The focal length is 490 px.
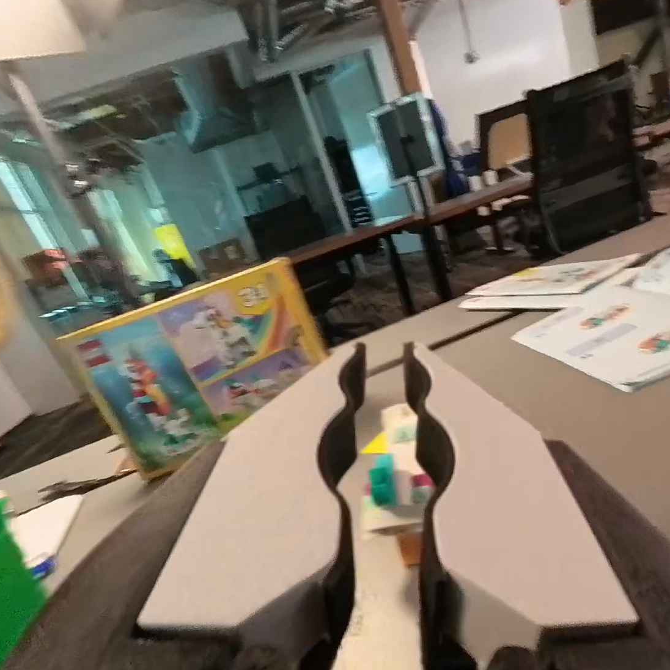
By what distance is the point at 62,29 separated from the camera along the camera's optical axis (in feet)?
2.296

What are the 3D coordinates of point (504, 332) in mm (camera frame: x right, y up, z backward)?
(177, -2, -488)

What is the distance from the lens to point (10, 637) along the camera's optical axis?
18.5cm

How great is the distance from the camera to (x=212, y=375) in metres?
0.430

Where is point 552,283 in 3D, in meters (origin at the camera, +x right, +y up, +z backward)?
(0.265, 0.056, -0.572)

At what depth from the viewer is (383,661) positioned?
6.95 inches

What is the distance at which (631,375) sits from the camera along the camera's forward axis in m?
0.308

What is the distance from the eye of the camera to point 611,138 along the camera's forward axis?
201.4 cm

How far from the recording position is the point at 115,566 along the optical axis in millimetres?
72

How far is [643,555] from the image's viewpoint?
6.4 centimetres

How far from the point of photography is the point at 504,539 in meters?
0.069
